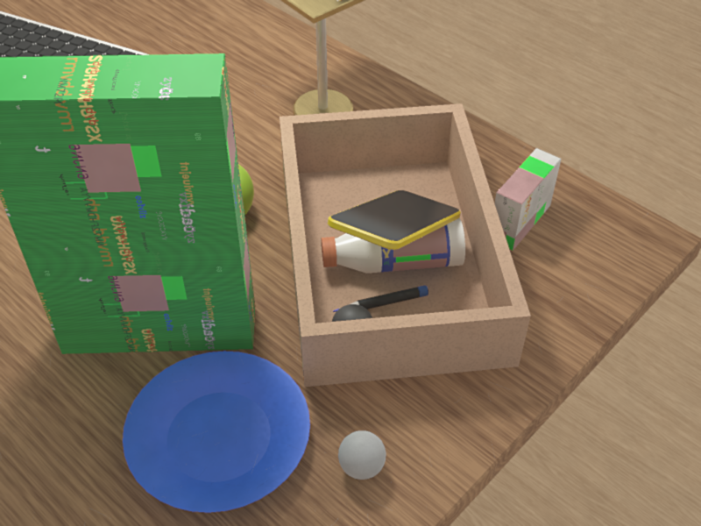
### Distance of the plate seen at column 215, row 431 from the lens? I need it in inches. Roughly is fine. Number only.
31

### Distance of the box seen at column 527, row 195 from the lens? I need it in inches. Roughly is fine. Number only.
35

### Distance of the ball seen at column 362, row 455 from the lens? I need it in inches. Roughly is fine. Number only.
29

